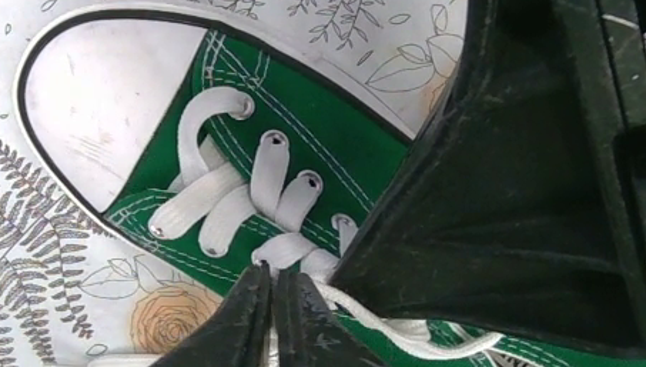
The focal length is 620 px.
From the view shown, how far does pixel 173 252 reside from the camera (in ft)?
0.664

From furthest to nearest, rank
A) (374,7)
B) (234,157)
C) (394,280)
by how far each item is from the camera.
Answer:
(374,7), (234,157), (394,280)

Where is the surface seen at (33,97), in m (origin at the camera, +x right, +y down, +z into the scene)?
(-0.096, -0.028, 0.199)

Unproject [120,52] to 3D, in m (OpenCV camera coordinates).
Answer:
(-0.066, -0.043, 0.198)

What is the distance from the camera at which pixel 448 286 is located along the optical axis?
0.494ft

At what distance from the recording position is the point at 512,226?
133 millimetres

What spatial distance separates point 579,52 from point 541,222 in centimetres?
4.7

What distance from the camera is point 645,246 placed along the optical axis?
109 mm

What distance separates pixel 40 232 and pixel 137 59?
9.5 cm

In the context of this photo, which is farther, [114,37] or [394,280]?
[114,37]

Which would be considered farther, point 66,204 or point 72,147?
point 66,204

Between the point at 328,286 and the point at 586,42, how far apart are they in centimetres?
9.4

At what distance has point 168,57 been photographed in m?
0.199

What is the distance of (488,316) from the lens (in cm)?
14.6

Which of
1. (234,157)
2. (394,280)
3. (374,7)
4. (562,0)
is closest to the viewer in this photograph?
(562,0)

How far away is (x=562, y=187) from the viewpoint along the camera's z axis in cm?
12.4

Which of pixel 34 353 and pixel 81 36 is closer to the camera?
pixel 81 36

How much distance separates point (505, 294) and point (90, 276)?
172 millimetres

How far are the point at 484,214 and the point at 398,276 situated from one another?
2.9 centimetres

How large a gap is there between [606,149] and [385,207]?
54mm

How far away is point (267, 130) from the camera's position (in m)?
0.201

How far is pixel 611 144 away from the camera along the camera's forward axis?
0.323 feet

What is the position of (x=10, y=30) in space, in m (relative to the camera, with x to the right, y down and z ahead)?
(-0.124, -0.061, 0.238)
